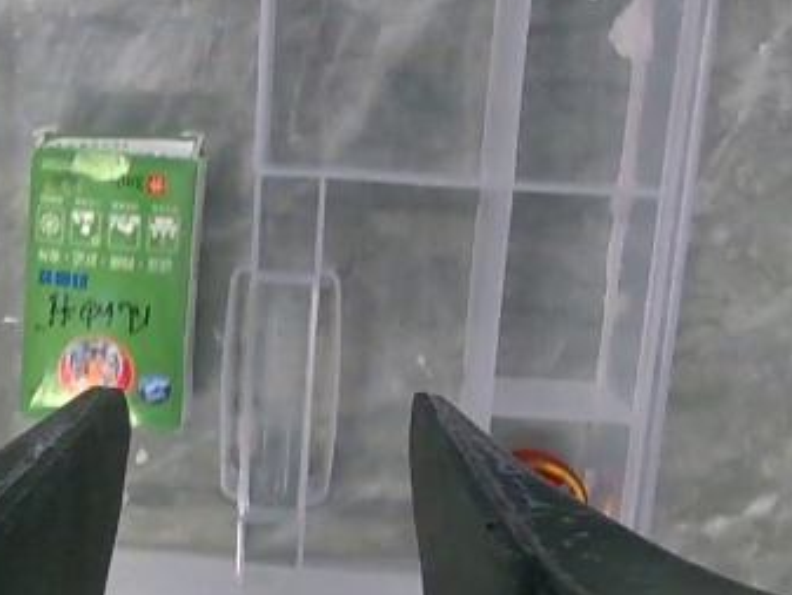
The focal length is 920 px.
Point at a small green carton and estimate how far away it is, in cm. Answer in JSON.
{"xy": [113, 281], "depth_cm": 18.1}
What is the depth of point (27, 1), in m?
0.196
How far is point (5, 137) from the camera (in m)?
0.200
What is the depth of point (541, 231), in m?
0.204
